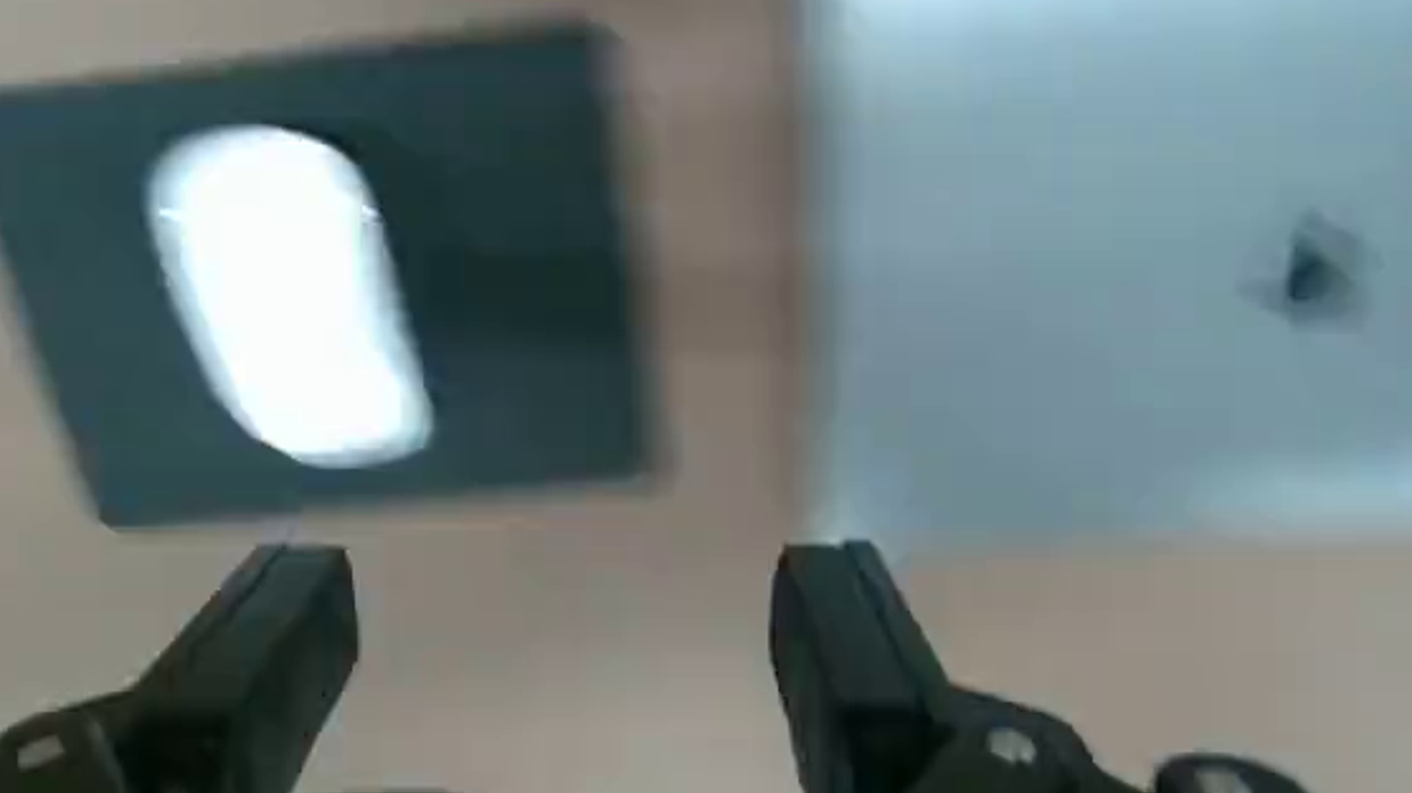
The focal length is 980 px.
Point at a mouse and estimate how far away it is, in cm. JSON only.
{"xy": [295, 290], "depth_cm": 29.9}
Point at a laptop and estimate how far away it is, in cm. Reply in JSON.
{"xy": [1109, 196], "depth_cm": 29.7}
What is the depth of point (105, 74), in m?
0.290
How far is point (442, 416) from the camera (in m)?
0.331
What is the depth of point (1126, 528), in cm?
34.4
